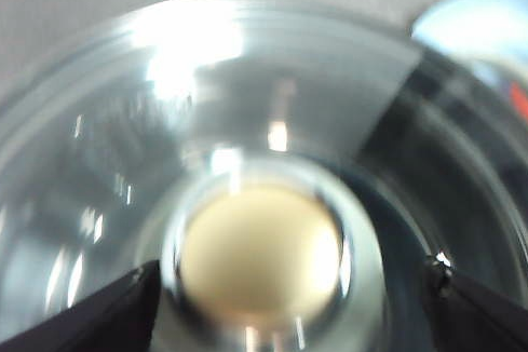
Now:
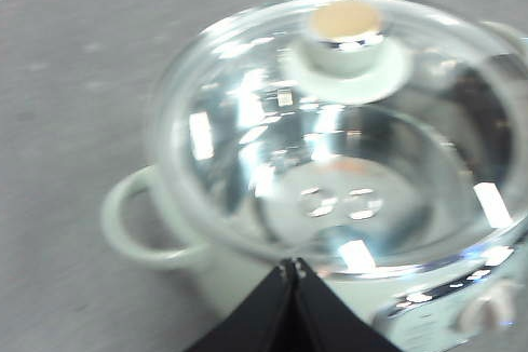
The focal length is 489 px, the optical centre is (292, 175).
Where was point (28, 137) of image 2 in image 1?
out of view
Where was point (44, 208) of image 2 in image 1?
out of view
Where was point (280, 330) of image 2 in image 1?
on the gripper
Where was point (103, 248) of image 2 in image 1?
out of view
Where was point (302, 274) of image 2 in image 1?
on the gripper
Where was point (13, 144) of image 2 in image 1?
out of view
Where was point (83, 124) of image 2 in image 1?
out of view
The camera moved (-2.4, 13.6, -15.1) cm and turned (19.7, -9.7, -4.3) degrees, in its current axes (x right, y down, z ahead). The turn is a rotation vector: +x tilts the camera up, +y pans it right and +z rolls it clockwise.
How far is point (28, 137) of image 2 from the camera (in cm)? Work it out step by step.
Same point in image 1: out of view, so can't triangulate
Depth by eye ≈ 50.4 cm
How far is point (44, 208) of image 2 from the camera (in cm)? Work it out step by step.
Same point in image 1: out of view, so can't triangulate
Depth by eye ≈ 44.3 cm
